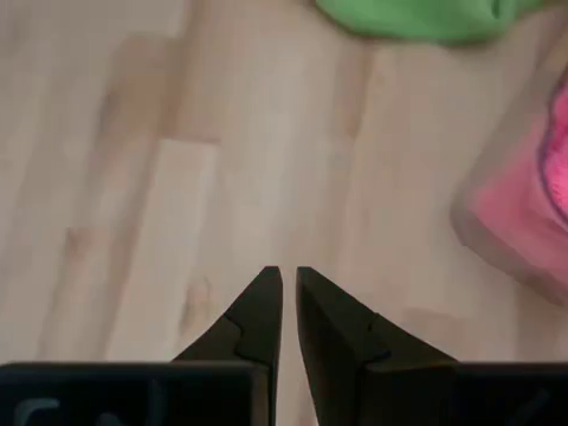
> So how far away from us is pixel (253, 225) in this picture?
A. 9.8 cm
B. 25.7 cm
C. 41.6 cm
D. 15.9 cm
B.
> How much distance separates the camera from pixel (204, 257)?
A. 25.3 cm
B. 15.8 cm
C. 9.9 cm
A.
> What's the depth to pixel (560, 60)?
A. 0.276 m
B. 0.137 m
A.
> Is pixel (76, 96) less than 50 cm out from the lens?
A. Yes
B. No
A.
